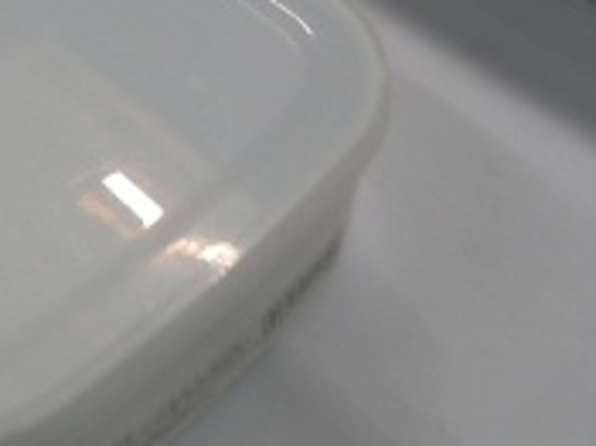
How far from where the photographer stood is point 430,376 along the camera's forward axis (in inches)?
7.00

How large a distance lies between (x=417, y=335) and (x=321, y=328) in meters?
0.022

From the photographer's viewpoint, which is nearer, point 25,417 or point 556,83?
point 25,417

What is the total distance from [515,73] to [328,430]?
0.117 meters

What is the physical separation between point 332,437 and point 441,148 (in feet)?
0.274

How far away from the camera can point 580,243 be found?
195 mm

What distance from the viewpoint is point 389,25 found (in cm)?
22.9

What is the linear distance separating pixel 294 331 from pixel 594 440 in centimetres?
6.8

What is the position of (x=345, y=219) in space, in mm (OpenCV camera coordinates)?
(12, -1, 196)

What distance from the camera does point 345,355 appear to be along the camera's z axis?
179 mm

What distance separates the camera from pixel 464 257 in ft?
0.631

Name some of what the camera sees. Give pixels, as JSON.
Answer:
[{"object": "container", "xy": [28, 137]}]

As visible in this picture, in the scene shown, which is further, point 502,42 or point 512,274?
point 502,42

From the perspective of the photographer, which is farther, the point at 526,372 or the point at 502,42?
the point at 502,42

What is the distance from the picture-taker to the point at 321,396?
0.174 meters

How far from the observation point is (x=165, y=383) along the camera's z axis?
17.2 cm

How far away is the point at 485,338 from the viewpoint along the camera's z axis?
0.598 ft

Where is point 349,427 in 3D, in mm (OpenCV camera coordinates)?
(11, 45, 171)
